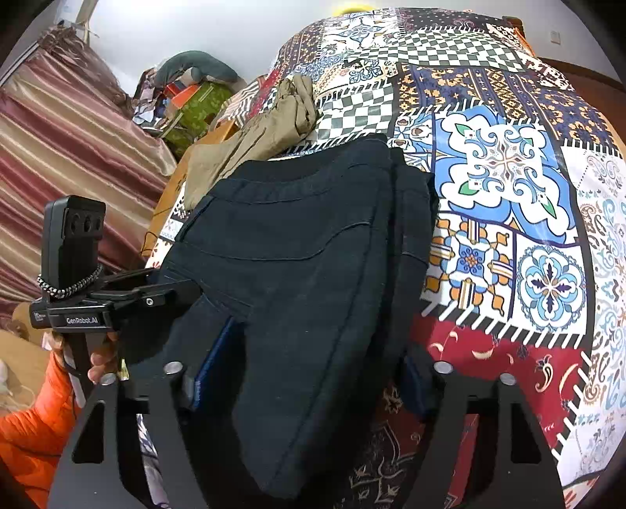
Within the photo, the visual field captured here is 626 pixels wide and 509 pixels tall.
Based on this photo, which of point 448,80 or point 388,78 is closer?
point 448,80

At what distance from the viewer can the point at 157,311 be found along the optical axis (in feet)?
0.54

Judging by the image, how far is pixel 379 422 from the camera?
0.09m

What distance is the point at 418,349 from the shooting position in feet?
0.28

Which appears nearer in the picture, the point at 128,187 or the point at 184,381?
the point at 184,381

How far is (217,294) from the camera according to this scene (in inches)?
6.02

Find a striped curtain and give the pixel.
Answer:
(59, 156)

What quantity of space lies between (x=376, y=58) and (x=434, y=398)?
373mm

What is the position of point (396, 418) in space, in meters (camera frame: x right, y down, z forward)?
(0.041, 0.072, 0.087)

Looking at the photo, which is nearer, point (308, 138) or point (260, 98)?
point (308, 138)

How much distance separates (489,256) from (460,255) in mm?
21

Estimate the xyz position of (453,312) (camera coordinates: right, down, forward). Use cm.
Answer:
(7.8, 2.8, 10.9)

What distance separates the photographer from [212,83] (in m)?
1.25

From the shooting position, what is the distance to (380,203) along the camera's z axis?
0.12 metres

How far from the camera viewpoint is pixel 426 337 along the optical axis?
107mm

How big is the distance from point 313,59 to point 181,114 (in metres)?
1.19

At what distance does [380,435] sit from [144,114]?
207.5 cm

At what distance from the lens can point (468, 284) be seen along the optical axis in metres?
0.11
